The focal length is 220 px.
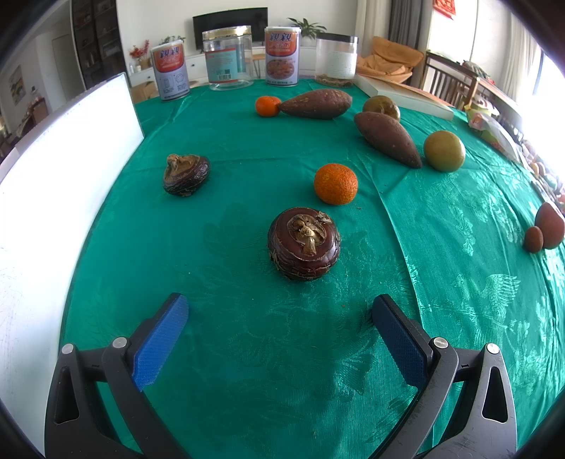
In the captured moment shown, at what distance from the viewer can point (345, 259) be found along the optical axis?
5.15 inches

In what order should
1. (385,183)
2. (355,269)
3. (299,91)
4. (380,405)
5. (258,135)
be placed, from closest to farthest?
(380,405) → (355,269) → (385,183) → (258,135) → (299,91)

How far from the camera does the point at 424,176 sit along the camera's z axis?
18.6 cm

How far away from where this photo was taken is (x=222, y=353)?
9.8 centimetres

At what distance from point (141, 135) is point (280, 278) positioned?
0.259 metres

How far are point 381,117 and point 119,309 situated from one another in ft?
0.919

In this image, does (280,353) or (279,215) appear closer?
(280,353)

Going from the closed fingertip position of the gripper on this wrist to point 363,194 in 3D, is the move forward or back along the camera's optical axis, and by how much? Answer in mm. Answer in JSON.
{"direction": "forward", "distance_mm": 35}

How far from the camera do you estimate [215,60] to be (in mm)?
286

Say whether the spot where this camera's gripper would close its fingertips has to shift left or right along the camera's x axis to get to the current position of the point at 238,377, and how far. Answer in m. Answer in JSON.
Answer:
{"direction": "left", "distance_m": 0.020}

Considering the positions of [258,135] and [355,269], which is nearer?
[355,269]

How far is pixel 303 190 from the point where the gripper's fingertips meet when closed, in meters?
0.079

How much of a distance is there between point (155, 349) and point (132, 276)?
7.1 centimetres

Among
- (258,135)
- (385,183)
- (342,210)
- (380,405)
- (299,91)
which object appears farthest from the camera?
(299,91)

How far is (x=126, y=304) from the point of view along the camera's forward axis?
0.109 m

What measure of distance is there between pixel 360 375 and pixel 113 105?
0.310 m

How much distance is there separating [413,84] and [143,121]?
253.6 cm

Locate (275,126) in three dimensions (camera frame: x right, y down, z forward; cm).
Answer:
(-0.6, -12.5, 23.2)

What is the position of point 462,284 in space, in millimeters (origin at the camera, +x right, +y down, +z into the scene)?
(135, 37, 116)

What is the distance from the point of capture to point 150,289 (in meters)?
0.117

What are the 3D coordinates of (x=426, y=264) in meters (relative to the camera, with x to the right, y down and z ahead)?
(0.102, 0.021, 0.127)

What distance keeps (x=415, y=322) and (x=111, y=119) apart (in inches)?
11.66

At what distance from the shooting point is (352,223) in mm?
148

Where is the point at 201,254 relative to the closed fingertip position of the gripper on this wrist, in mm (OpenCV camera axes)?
(-49, -22, 2)

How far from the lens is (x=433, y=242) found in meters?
0.138

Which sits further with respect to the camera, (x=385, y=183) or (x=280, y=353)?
(x=385, y=183)

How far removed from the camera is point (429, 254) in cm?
13.2
